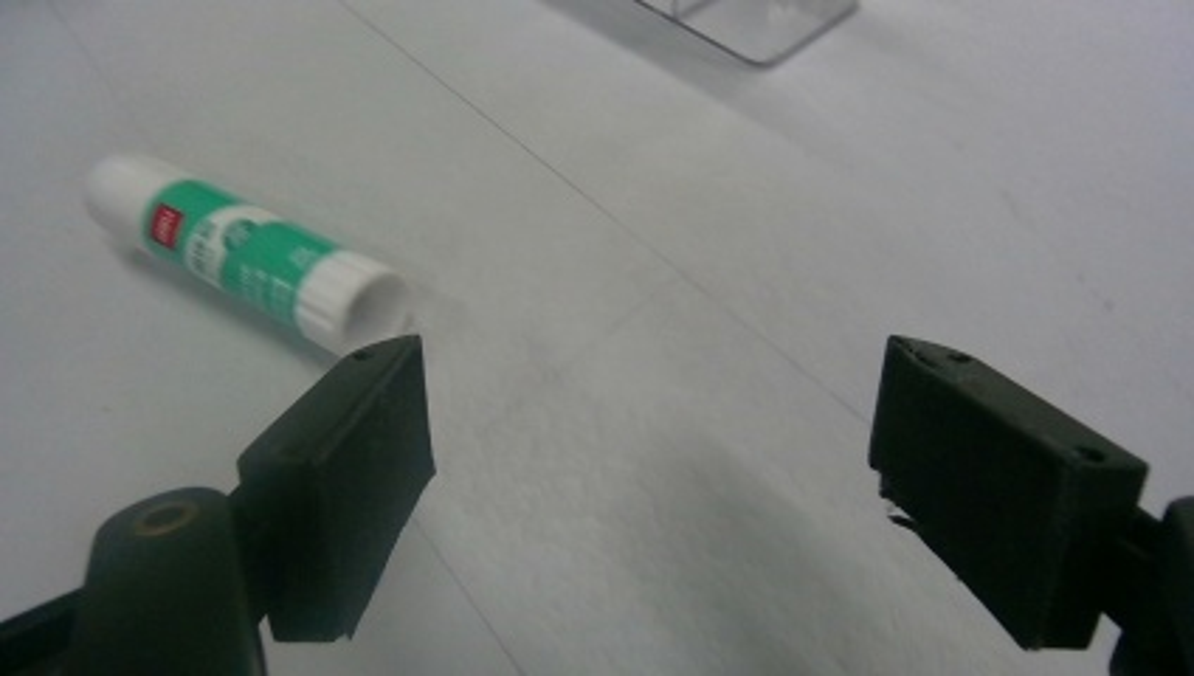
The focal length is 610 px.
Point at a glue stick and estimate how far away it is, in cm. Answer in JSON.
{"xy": [322, 288], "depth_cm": 14.4}
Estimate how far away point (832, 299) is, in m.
0.17
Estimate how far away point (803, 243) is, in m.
0.18
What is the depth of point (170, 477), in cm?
15.0
